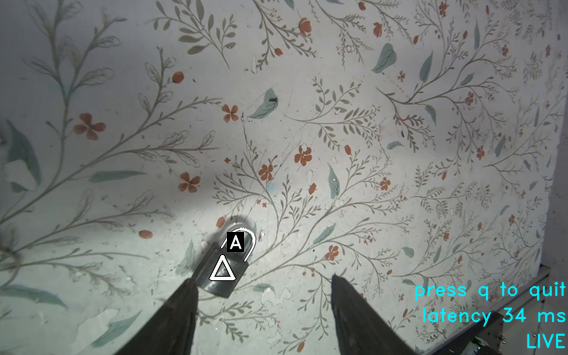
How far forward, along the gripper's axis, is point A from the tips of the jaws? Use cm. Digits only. 3.8
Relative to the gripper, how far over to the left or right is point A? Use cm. 3.0 left
